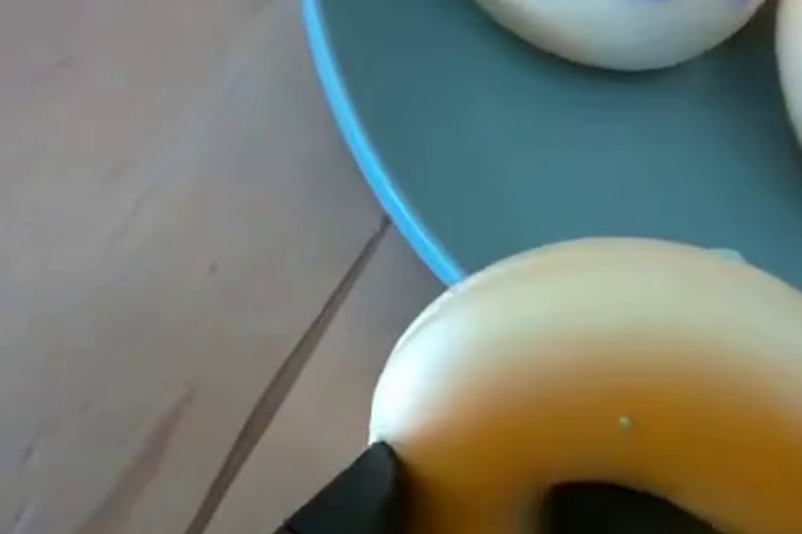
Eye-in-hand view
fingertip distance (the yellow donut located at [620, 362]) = 38 mm
